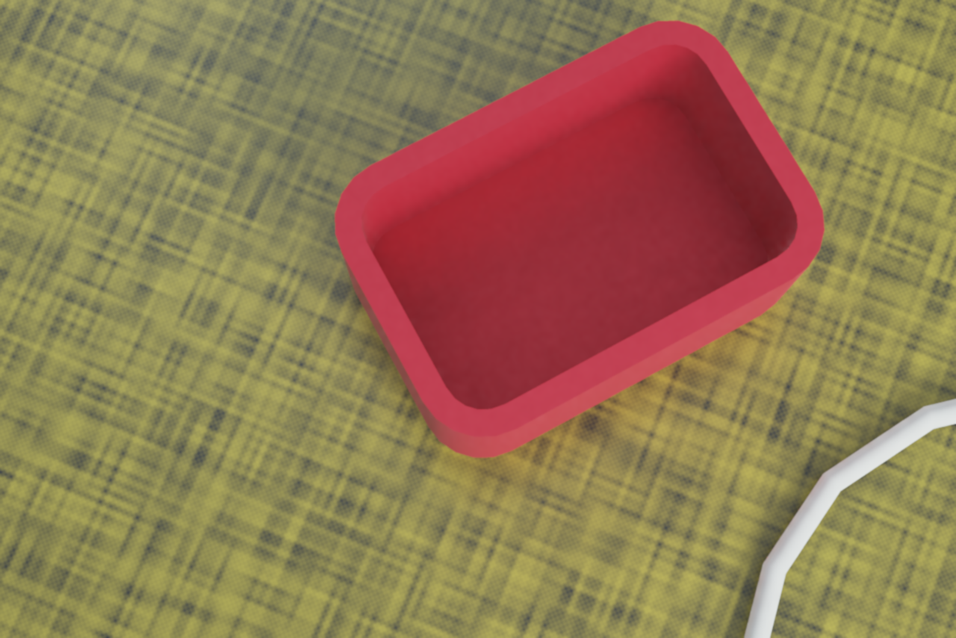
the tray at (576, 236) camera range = 35.2 centimetres
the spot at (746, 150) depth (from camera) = 33.0 centimetres
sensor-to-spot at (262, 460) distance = 34.3 centimetres
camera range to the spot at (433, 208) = 35.3 centimetres
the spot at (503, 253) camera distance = 35.1 centimetres
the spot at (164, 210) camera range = 35.6 centimetres
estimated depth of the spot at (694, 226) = 35.3 centimetres
